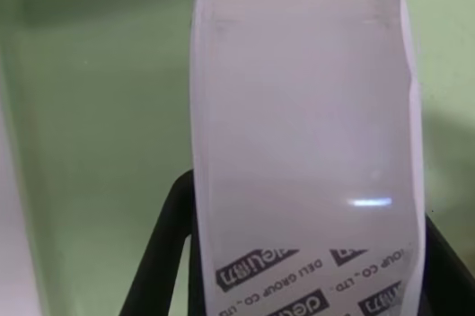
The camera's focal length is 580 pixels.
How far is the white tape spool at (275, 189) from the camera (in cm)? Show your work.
Real span: about 5.0 cm
Endpoints: (196, 193), (422, 184)
Span in pixels = sqrt((422 - 196)^2 + (193 - 184)^2) = 226 px
Depth = focal length * real span / span in pixels = 580 * 5.0 / 226 = 12.8 cm
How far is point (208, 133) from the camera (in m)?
0.13
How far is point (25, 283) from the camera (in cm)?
22.1
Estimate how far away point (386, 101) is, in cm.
12.9
